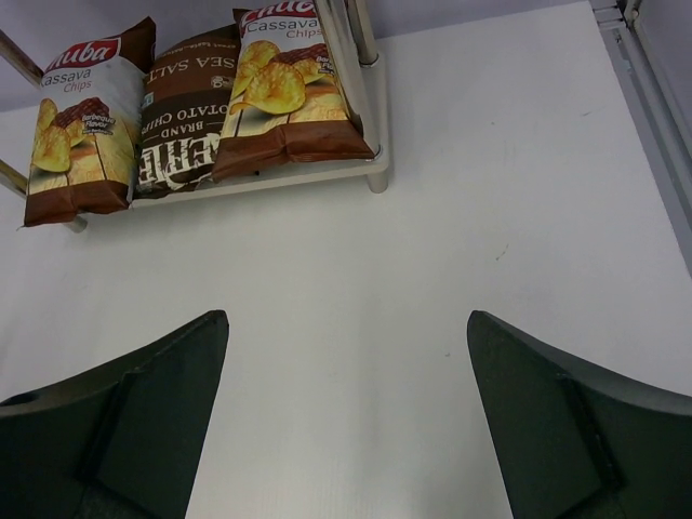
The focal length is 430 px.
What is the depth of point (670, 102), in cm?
50.2
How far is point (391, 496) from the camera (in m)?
0.385
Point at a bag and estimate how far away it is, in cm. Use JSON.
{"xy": [88, 127], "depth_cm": 50.2}
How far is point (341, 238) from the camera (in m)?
0.520
